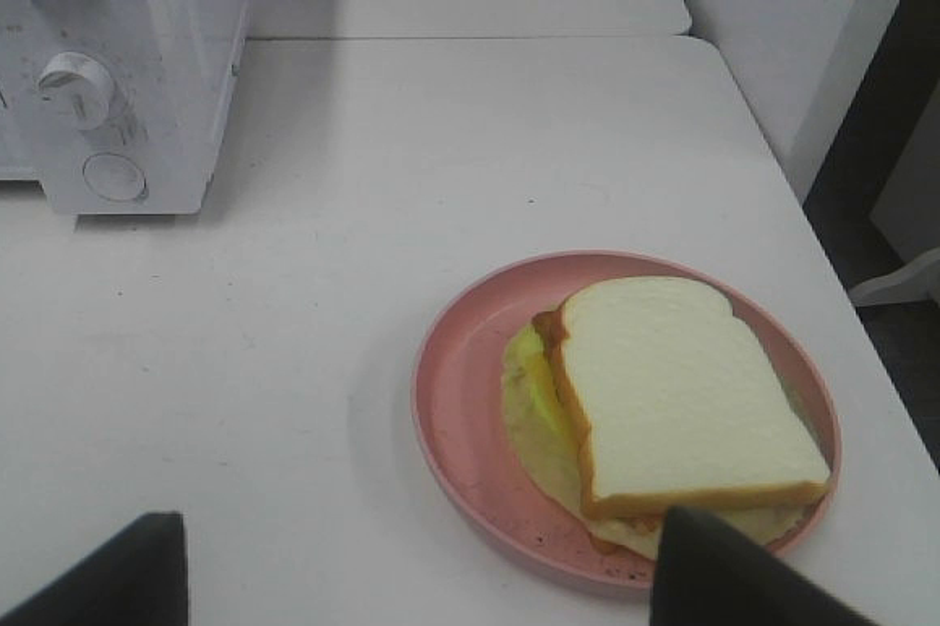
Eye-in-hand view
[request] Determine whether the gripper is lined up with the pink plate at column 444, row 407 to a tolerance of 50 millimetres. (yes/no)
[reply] no
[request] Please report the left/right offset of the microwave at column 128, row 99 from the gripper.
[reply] 154 millimetres left
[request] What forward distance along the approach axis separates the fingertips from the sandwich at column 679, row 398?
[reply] 243 millimetres
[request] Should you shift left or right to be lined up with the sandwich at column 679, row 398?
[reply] right
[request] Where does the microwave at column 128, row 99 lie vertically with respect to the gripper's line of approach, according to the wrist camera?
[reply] 45 millimetres up
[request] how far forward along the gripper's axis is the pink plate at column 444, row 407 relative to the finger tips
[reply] 289 millimetres
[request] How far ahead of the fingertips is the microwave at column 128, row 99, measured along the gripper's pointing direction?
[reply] 375 millimetres
